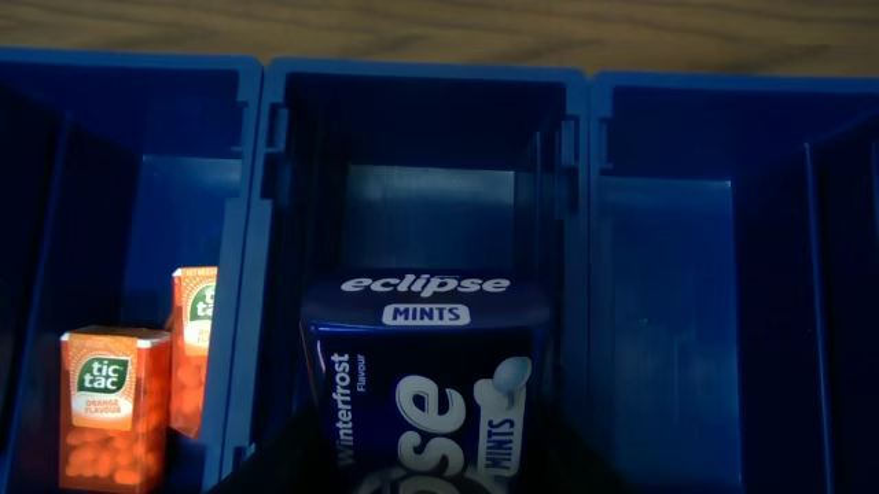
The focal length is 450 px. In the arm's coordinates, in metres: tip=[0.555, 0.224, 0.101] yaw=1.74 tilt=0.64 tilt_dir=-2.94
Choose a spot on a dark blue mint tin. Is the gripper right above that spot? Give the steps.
Dark blue mint tin: pixel (426, 378)
Going straight down, the gripper lands at: (438, 389)
Error right in the image ≈ -0.001 m
Error up in the image ≈ 0.007 m
Image right, in the arm's axes = (cos(yaw), sin(yaw)) = (cos(1.74), sin(1.74)) = (-0.168, 0.986)
Image up, in the arm's axes = (-sin(yaw), cos(yaw)) = (-0.986, -0.168)
Move = error right · image right + error up · image up = -0.001 · (-0.168, 0.986) + 0.007 · (-0.986, -0.168) = (-0.007, -0.002) m
New position = tip + move = (0.555, 0.224) + (-0.007, -0.002) = (0.548, 0.222) m
Distance to move = √((-0.007)² + (-0.002)²) = 0.007 m
Lined up (within 0.02 m)? 0.007 < 0.02, so yes
